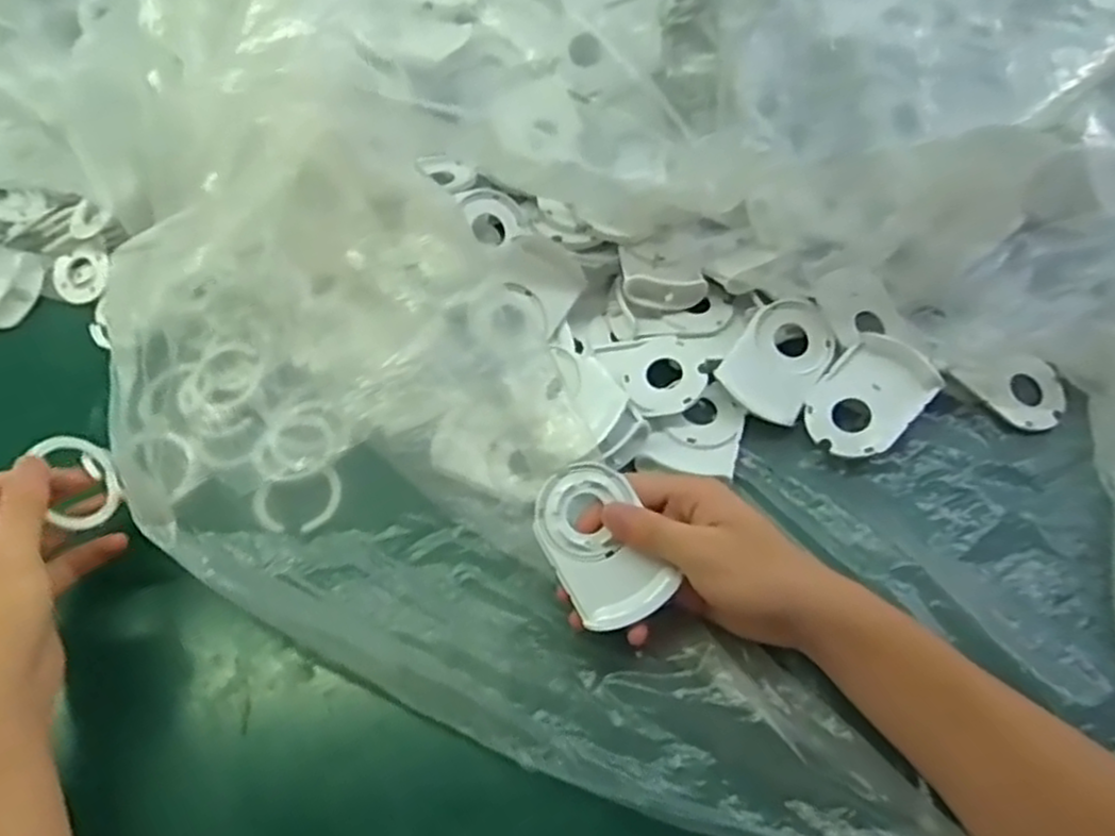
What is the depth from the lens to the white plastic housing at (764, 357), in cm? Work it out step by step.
Edge pixels: (816, 307), (746, 408)
True span across the view ~ 7.9 cm
Span in pixels = sqrt((816 - 746)**2 + (408 - 307)**2) = 123 px
Focal length ~ 760 px
Depth = focal length * true span / span in pixels = 760 * 7.9 / 123 = 48.8 cm
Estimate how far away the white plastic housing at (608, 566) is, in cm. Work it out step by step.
Edge pixels: (562, 473), (643, 620)
True span across the view ~ 8.7 cm
Span in pixels = sqrt((643 - 562)**2 + (620 - 473)**2) = 168 px
Depth = focal length * true span / span in pixels = 760 * 8.7 / 168 = 39.4 cm
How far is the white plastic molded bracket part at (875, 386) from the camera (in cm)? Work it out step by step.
Edge pixels: (919, 352), (830, 452)
True span across the view ~ 8.2 cm
Span in pixels = sqrt((919 - 830)**2 + (452 - 352)**2) = 134 px
Depth = focal length * true span / span in pixels = 760 * 8.2 / 134 = 46.5 cm
